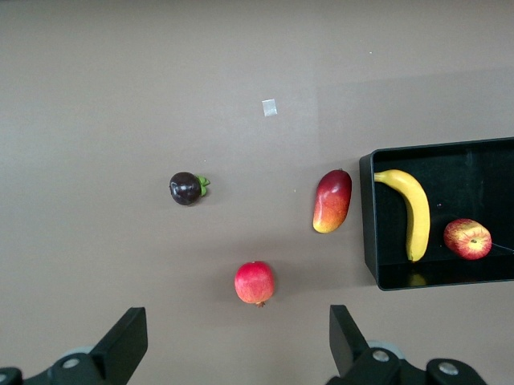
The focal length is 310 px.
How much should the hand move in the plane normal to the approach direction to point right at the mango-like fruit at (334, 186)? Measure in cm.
14 centimeters right, 4 centimeters up
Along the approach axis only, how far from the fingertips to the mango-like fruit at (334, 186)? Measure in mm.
400 millimeters
